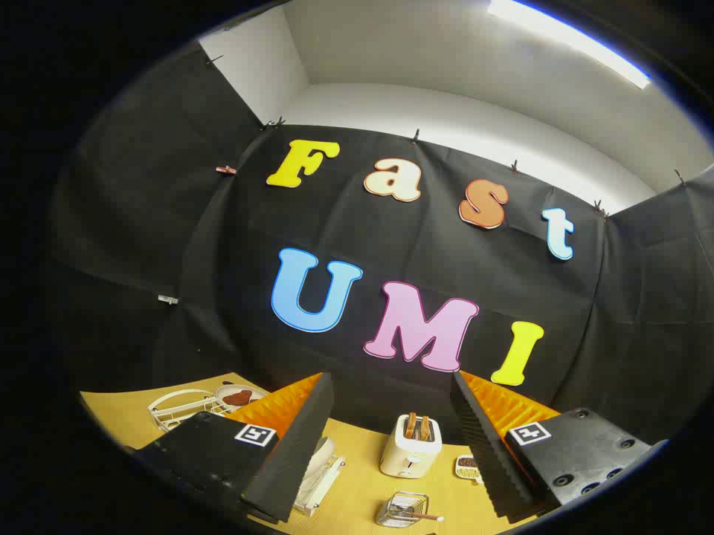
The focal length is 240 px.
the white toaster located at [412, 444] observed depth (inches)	16
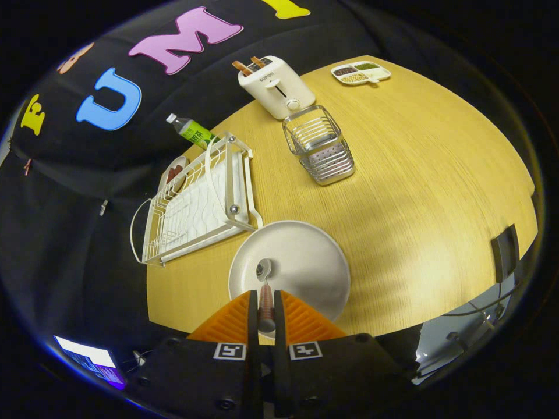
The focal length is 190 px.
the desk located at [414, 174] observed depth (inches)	8
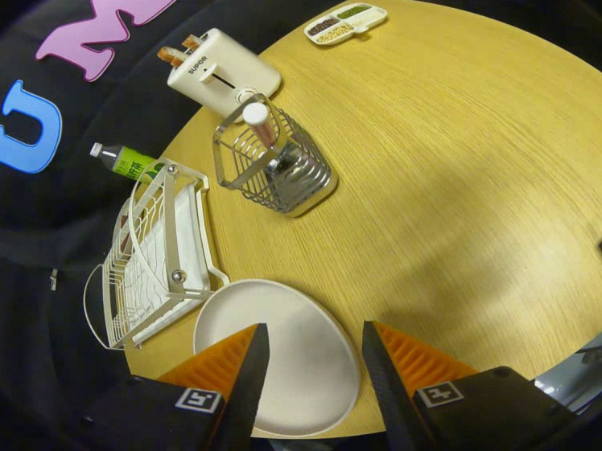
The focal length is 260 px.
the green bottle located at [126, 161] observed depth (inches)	16
